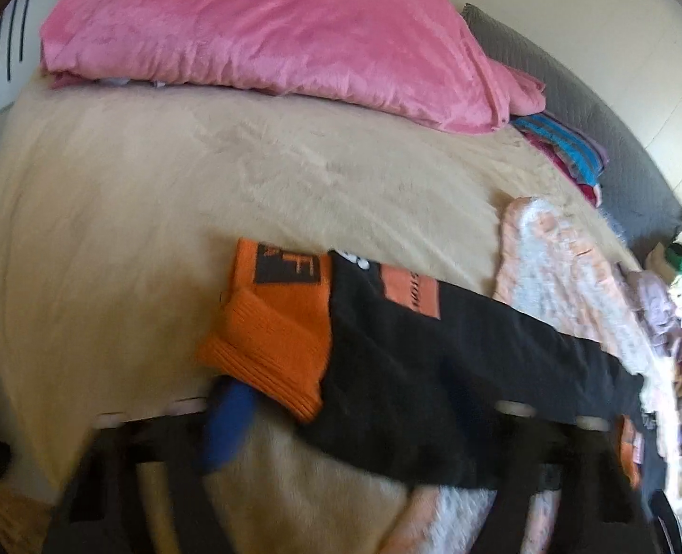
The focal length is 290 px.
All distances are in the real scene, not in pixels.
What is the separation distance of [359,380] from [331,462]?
0.125 feet

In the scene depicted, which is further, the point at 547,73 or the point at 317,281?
the point at 547,73

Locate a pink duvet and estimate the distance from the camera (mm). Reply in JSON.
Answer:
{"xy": [265, 38], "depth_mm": 212}

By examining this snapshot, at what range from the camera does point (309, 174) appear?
0.222 m

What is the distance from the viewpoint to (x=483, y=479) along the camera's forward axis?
0.366 feet

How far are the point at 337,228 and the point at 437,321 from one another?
0.294 feet

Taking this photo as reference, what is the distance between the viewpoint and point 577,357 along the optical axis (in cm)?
18.8

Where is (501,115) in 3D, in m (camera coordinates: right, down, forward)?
(0.489, -0.500, 0.692)

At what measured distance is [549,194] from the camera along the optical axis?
60.2cm

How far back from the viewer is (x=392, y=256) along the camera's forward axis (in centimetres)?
19.8

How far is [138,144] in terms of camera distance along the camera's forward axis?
17.3 centimetres

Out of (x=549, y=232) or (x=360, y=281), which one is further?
(x=549, y=232)

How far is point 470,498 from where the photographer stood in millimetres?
108

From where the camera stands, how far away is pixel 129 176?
153 millimetres

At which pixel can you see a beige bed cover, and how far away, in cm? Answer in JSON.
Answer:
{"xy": [208, 175], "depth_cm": 18.3}

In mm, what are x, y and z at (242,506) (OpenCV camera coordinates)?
(-38, 86, 80)

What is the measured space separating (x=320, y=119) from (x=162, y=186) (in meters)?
0.201

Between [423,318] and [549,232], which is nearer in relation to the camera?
[423,318]

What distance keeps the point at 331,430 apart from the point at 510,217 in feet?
1.109
